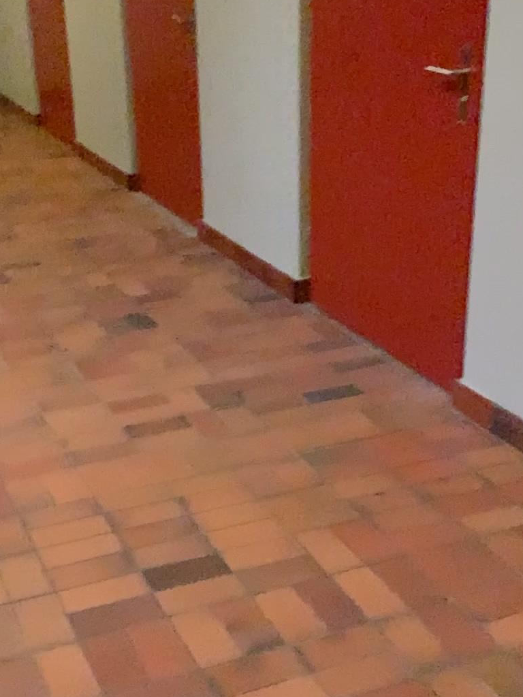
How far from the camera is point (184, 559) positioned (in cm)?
259

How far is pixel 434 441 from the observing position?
316cm

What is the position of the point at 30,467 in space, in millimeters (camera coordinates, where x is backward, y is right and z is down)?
(-3044, -650, 335)

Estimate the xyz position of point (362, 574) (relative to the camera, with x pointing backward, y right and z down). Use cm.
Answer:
(-252, 24, 53)

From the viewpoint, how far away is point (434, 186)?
3.41m

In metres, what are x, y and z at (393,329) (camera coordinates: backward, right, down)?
(-3.78, 0.46, -0.07)

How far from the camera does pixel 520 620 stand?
7.66 ft

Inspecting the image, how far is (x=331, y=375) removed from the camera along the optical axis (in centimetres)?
365

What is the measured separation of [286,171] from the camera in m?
4.33

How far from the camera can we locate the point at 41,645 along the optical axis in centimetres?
227

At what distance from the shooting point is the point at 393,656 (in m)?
2.23

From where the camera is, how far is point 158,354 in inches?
152
